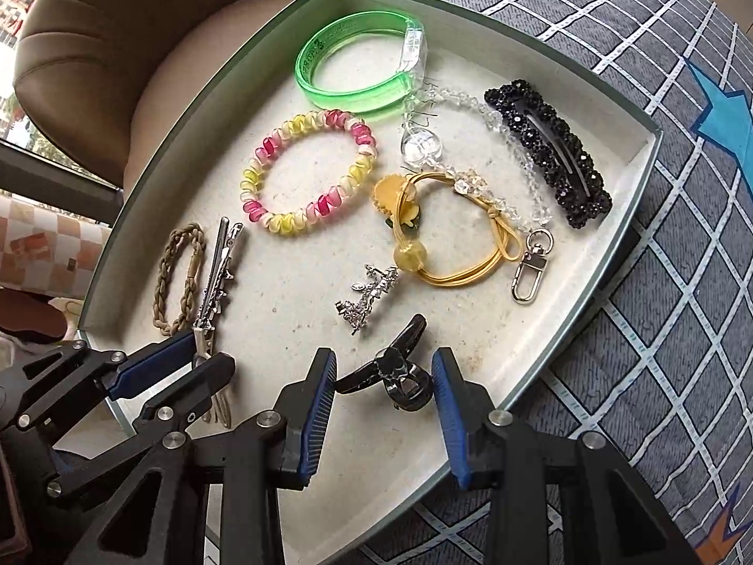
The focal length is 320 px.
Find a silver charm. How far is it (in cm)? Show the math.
Position in the image: (370, 297)
Edge pixels: (345, 320), (386, 268)
Size in the image = √((386 − 345)² + (320 − 268)²) = 66 px
Real size ≈ 2.9 cm
Distance from the camera = focal length × real size ÷ size in the image = 320 × 2.9 ÷ 66 = 14.1 cm
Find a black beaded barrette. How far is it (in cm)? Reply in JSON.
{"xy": [549, 155], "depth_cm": 12.3}
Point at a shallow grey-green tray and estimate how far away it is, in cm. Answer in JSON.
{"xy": [622, 229], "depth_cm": 9.2}
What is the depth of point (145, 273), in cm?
17.3
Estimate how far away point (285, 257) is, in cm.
15.0
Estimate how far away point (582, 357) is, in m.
0.121
